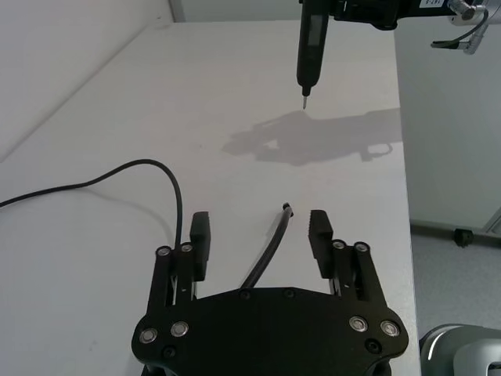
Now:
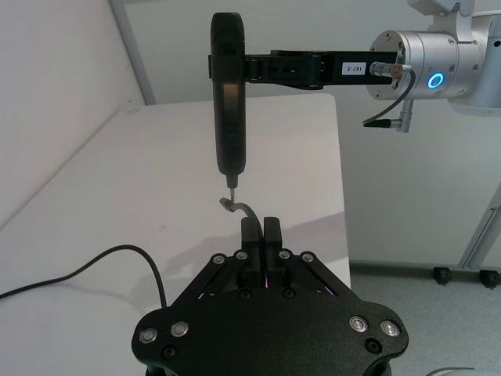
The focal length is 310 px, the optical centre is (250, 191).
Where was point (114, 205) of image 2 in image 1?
[140, 118]
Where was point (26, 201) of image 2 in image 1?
[47, 109]
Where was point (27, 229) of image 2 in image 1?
[48, 136]
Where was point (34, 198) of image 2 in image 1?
[56, 107]
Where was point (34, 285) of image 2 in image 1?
[56, 189]
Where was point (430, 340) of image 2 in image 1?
[441, 297]
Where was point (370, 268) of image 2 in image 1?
hidden
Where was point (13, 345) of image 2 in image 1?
[38, 243]
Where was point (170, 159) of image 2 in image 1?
[200, 76]
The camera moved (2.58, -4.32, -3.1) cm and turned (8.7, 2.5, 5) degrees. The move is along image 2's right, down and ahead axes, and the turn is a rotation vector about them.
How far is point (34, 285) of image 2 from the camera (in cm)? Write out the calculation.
Match in image 1: (56, 189)
Lens distortion: small
Without the rotation = (56, 189) rotated by (-8.7, -2.5, -5) degrees = (36, 255)
Parallax in y = 255 − 285 = -30 px
Pixels from centre = 255 − 191 = 64 px
Depth = (focal length × move down − pixels from centre × move ahead) / parallax = (310 × (-4.32) − 64 × (-3.1)) / (-30) = (-1339.2 − (-198.4)) / (-30) = -1140.8 / (-30) = 38.0 cm
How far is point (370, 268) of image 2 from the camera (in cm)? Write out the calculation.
Match in image 1: hidden, so can't triangulate
Estimated depth ≈ 121.1 cm
